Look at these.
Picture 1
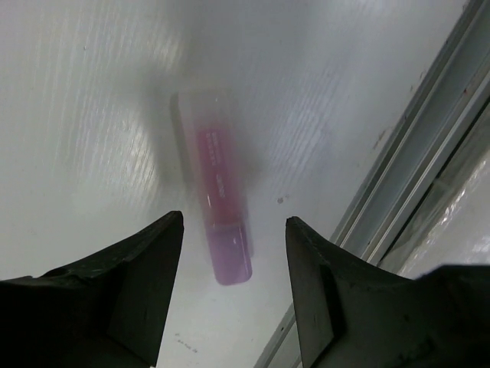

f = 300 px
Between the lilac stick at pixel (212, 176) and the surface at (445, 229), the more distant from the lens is the surface at (445, 229).
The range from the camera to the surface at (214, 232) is 0.18 metres.
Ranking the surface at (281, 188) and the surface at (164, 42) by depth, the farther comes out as the surface at (281, 188).
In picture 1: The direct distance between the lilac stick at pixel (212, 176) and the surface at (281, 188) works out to 0.04 metres.
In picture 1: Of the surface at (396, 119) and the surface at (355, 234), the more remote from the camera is the surface at (355, 234).
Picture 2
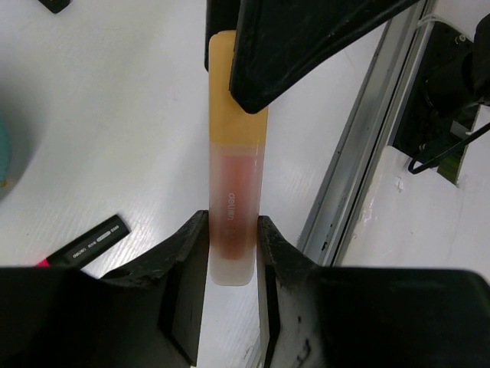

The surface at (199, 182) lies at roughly 0.33 metres from the camera.
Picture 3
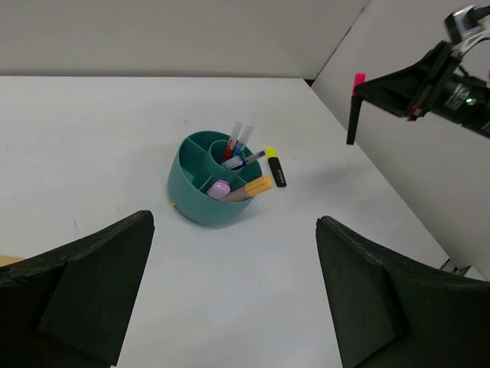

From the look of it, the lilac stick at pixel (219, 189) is 0.41 metres from the camera.
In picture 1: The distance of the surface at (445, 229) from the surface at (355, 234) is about 0.06 metres.
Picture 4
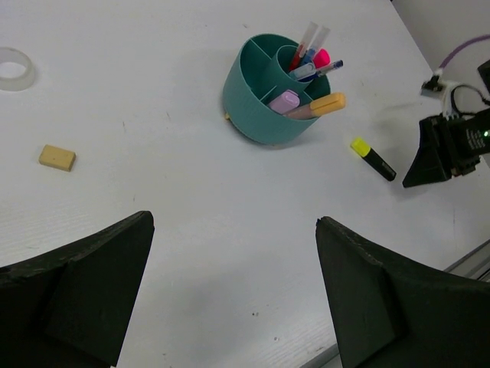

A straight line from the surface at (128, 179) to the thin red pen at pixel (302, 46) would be 0.29 metres long.
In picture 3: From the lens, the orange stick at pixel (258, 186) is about 0.46 metres away.
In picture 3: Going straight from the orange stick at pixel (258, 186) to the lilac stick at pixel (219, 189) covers 0.08 metres.
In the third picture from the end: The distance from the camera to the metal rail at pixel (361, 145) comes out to 0.39 metres.
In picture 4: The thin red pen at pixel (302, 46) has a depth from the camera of 0.40 metres.
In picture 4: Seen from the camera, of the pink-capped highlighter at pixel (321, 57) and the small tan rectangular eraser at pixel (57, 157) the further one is the pink-capped highlighter.
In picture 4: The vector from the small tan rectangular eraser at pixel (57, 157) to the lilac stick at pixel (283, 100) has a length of 0.27 metres.
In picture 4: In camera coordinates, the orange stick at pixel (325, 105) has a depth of 0.40 metres.
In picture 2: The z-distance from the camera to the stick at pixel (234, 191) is 0.13 metres.
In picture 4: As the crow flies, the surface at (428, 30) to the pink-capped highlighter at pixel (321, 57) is 0.63 metres.
